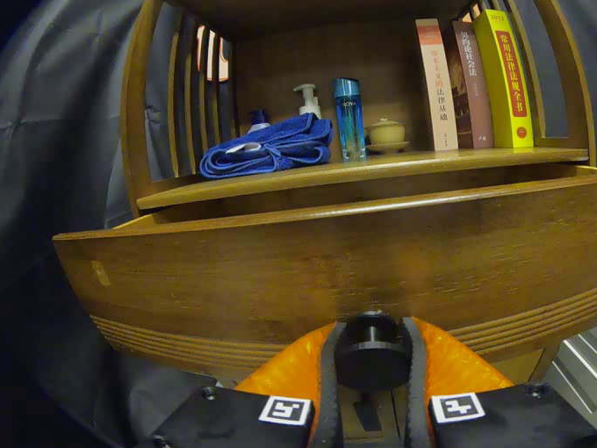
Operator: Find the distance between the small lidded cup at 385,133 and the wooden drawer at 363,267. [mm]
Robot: roughly 449 mm
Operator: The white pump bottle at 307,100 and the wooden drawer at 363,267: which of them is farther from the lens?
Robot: The white pump bottle, it's more distant.
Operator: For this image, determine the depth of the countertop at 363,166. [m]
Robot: The depth is 0.271 m.
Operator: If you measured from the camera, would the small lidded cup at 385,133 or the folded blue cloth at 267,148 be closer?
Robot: Closer: the folded blue cloth
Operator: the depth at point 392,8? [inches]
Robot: Looks like 17.4 in.
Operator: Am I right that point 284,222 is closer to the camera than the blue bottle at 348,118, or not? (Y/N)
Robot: Y.
